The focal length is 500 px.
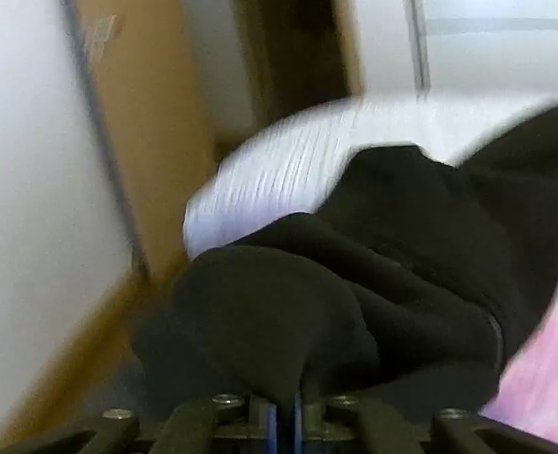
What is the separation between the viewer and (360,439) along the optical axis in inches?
3.54

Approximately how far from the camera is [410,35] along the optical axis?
195.7 centimetres

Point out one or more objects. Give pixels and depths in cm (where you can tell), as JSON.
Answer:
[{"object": "white pillow", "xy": [298, 155], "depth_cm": 89.0}, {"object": "black garment", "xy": [431, 256]}]

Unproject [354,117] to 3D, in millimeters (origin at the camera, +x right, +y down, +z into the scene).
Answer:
(152, -225, 1008)

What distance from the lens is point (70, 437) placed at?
81 mm

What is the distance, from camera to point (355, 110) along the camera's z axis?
1039 mm

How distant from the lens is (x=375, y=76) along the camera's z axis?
6.768ft

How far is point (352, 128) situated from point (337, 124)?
0.04 meters

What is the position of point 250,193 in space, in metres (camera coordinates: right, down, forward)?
(-0.049, -0.057, 0.860)

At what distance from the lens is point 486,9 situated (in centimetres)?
190.6

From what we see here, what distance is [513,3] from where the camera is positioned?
6.101 feet

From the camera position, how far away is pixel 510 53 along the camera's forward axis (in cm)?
196.6
